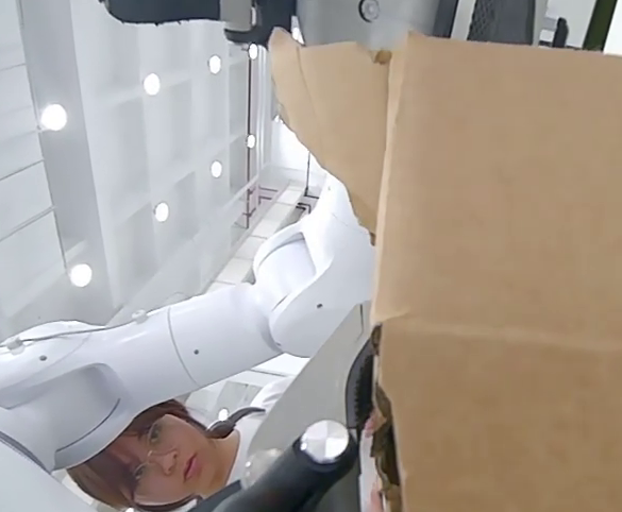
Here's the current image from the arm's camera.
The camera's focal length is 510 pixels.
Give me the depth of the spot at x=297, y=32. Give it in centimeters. Approximately 20.9 cm.
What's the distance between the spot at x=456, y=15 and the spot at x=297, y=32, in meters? Approximately 0.068 m.
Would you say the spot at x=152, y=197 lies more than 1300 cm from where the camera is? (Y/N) N.
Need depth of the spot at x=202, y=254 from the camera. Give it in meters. Approximately 6.771 m.
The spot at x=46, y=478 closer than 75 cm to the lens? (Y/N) Y.
